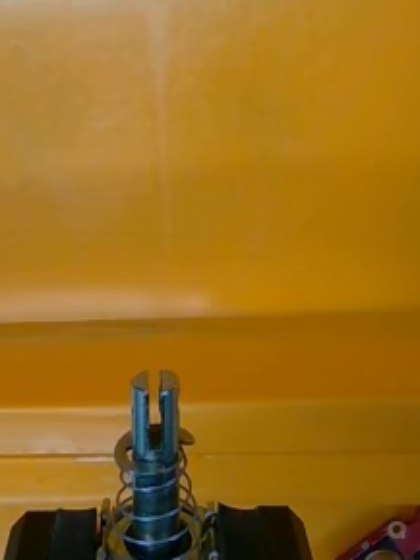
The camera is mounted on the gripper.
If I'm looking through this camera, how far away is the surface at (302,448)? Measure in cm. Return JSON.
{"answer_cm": 21.9}
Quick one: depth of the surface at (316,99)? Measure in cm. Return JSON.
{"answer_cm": 25.6}
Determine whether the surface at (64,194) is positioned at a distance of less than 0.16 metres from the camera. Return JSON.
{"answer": false}
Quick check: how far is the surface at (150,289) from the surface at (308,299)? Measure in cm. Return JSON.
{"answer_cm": 5.6}
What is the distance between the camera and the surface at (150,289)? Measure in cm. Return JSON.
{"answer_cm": 27.5}
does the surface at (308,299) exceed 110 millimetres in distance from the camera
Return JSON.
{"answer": true}
